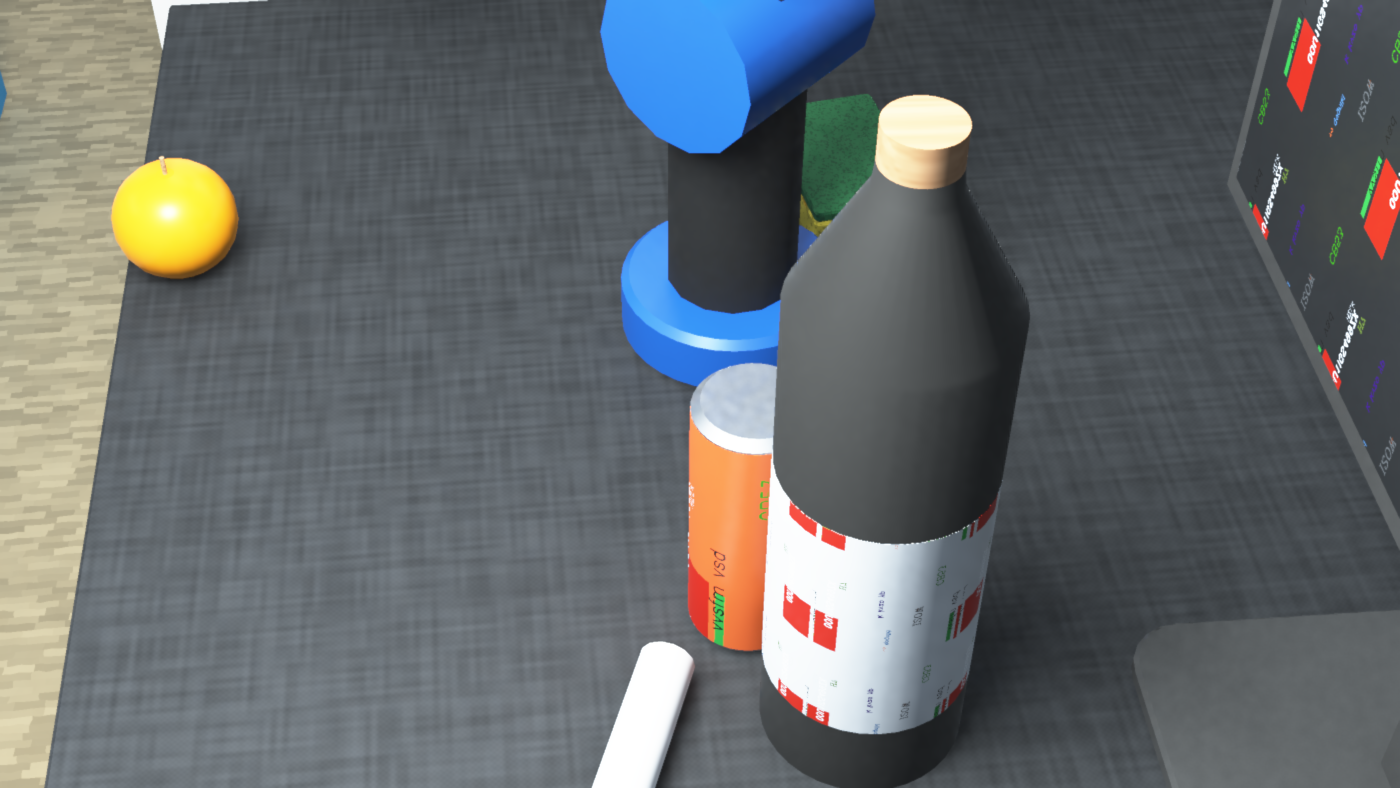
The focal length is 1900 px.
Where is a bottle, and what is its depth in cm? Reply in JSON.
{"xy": [887, 461], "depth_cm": 66.3}
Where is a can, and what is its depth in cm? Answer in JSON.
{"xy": [730, 503], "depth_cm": 78.3}
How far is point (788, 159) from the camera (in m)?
0.913
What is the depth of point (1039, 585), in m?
0.882
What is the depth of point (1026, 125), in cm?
114.6
